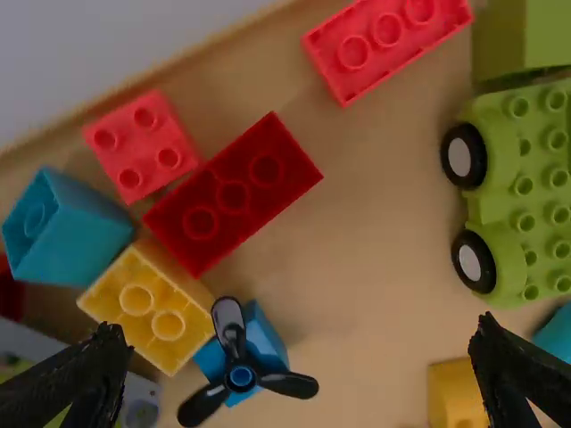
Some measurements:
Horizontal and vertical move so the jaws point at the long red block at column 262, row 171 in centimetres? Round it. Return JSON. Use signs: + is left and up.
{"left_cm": 1, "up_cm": 3}
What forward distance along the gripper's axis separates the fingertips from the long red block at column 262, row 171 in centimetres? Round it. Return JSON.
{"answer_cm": 6}
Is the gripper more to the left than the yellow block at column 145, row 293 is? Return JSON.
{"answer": false}
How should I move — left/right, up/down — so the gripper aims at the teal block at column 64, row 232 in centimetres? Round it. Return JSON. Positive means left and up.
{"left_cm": 8, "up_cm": 1}
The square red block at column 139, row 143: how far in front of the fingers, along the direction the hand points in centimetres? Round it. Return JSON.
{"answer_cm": 6}
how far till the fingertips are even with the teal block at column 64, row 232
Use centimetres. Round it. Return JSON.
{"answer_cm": 4}
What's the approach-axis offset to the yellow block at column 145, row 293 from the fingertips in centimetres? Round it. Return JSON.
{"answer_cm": 5}
